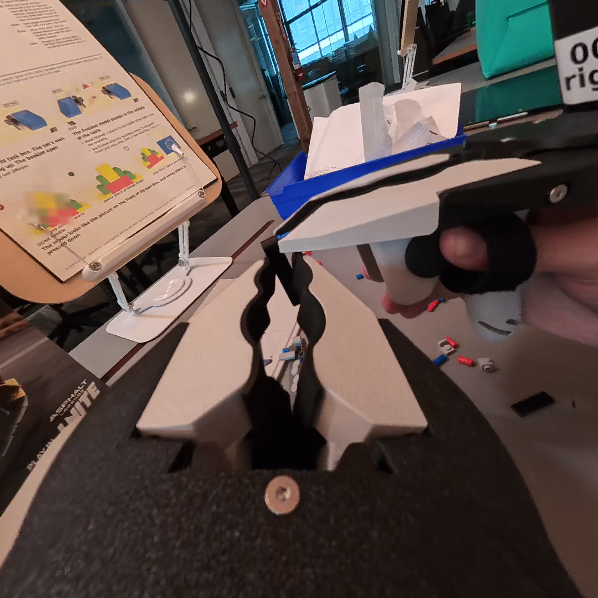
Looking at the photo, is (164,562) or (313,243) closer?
(164,562)

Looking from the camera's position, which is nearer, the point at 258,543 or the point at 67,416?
the point at 258,543

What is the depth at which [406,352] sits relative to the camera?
0.281 feet

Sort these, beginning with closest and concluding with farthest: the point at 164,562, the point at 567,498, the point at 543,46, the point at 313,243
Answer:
1. the point at 164,562
2. the point at 313,243
3. the point at 567,498
4. the point at 543,46

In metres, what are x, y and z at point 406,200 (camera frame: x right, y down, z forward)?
(0.041, -0.038, 0.111)

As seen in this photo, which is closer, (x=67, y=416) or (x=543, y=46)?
(x=67, y=416)

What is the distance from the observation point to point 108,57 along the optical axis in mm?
415

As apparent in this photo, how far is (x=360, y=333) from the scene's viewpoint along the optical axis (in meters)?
0.092

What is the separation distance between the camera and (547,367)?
0.701 feet

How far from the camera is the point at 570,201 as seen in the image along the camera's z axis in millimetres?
103

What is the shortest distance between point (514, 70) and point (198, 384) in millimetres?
1334

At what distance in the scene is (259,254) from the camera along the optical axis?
531 mm

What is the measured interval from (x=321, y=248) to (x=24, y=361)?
1.114 feet

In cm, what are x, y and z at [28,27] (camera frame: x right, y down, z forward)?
(-36.2, -36.3, 36.3)

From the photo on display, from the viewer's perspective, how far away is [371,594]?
0.041 m

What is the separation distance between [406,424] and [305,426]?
0.591ft

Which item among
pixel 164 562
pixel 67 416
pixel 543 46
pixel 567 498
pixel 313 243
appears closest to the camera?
pixel 164 562

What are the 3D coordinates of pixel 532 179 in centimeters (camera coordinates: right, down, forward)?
(7.8, -4.0, 9.9)

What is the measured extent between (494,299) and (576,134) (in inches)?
3.16

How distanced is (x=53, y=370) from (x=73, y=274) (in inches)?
4.38

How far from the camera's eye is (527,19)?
2.724 ft

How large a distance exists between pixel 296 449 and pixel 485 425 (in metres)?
0.176

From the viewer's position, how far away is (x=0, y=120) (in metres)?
0.322
